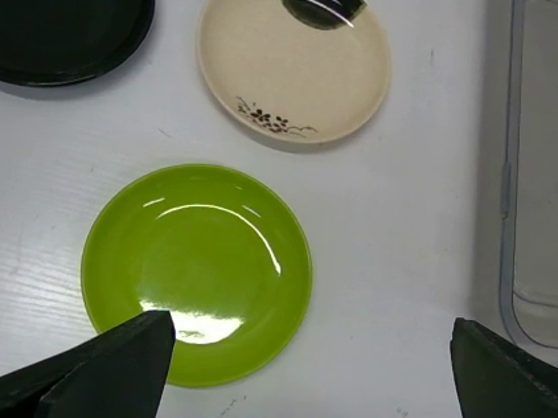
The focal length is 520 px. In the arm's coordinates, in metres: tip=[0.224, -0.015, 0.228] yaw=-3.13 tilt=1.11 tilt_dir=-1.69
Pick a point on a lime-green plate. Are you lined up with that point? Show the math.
Lime-green plate: at (199, 242)
Going straight down, the gripper lands at: (237, 356)
Gap right in the image ≈ -0.030 m
Gap up in the image ≈ 0.078 m
Image right, in the arm's axes = (cos(yaw), sin(yaw)) = (cos(-3.13), sin(-3.13)) = (-1.000, -0.012)
Image up, in the arm's axes = (-sin(yaw), cos(yaw)) = (0.012, -1.000)
Move = gap right * image right + gap up * image up = -0.030 * (-1.000, -0.012) + 0.078 * (0.012, -1.000) = (0.031, -0.078) m
Target = tip + move = (0.224, -0.015) + (0.031, -0.078) = (0.255, -0.093) m
Distance to move = sqrt(0.031^2 + (-0.078)^2) = 0.084 m
Lined up (within 0.02 m)? 0.084 >= 0.02, so no
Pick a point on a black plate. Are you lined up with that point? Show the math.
Black plate: at (31, 15)
Going straight down, the gripper lands at: (237, 356)
Gap right in the image ≈ -0.154 m
Gap up in the image ≈ 0.232 m
Image right, in the arm's axes = (cos(yaw), sin(yaw)) = (cos(-3.13), sin(-3.13)) = (-1.000, -0.012)
Image up, in the arm's axes = (-sin(yaw), cos(yaw)) = (0.012, -1.000)
Move = gap right * image right + gap up * image up = -0.154 * (-1.000, -0.012) + 0.232 * (0.012, -1.000) = (0.157, -0.230) m
Target = tip + move = (0.224, -0.015) + (0.157, -0.230) = (0.381, -0.245) m
Distance to move = sqrt(0.157^2 + (-0.230)^2) = 0.278 m
Lined up (within 0.02 m)? 0.278 >= 0.02, so no
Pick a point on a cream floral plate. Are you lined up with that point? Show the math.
Cream floral plate: at (292, 48)
Going straight down, the gripper lands at: (237, 356)
Gap right in the image ≈ 0.032 m
Gap up in the image ≈ 0.240 m
Image right, in the arm's axes = (cos(yaw), sin(yaw)) = (cos(-3.13), sin(-3.13)) = (-1.000, -0.012)
Image up, in the arm's axes = (-sin(yaw), cos(yaw)) = (0.012, -1.000)
Move = gap right * image right + gap up * image up = 0.032 * (-1.000, -0.012) + 0.240 * (0.012, -1.000) = (-0.029, -0.240) m
Target = tip + move = (0.224, -0.015) + (-0.029, -0.240) = (0.195, -0.255) m
Distance to move = sqrt((-0.029)^2 + (-0.240)^2) = 0.242 m
Lined up (within 0.02 m)? 0.242 >= 0.02, so no
